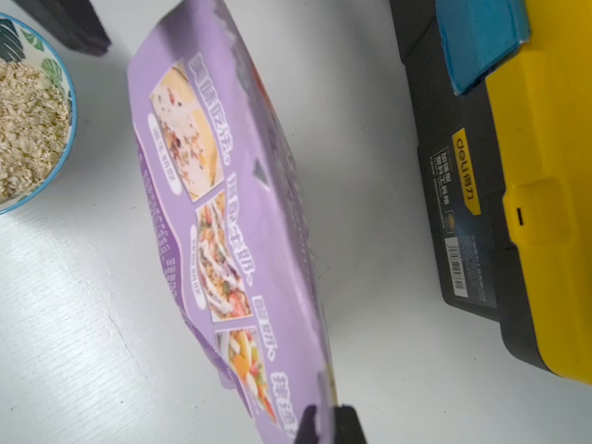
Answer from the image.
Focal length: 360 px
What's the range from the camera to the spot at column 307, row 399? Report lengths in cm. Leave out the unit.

9.7

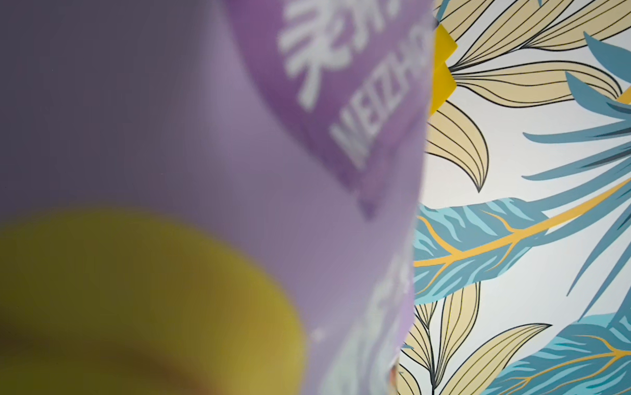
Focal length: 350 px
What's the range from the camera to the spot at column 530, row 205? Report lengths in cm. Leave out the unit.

55.0

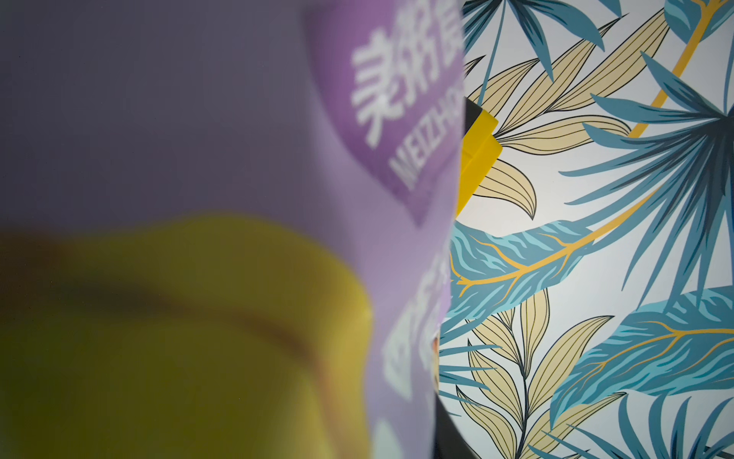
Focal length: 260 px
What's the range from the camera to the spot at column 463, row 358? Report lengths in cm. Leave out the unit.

60.9

